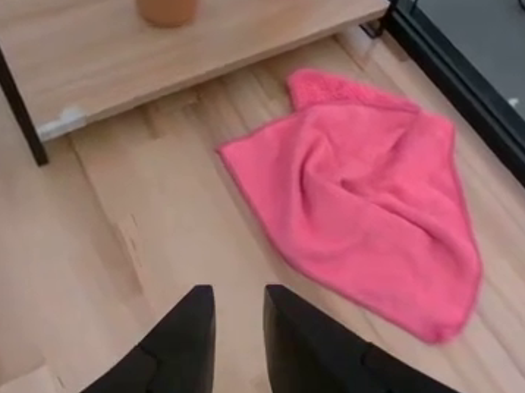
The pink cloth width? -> roughly 0.233 m
